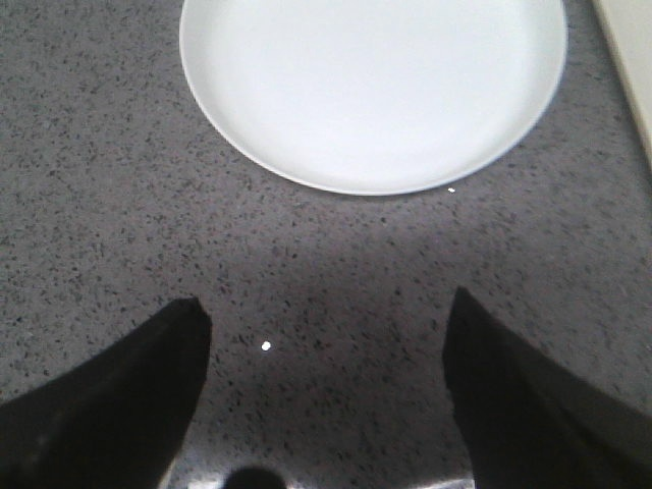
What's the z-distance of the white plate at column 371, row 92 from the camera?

252 mm or so.

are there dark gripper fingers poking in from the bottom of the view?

yes, there are

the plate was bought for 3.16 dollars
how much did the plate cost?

3.16 dollars

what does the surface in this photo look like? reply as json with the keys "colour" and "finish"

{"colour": "dark grey", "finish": "speckled"}

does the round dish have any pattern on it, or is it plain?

it's plain

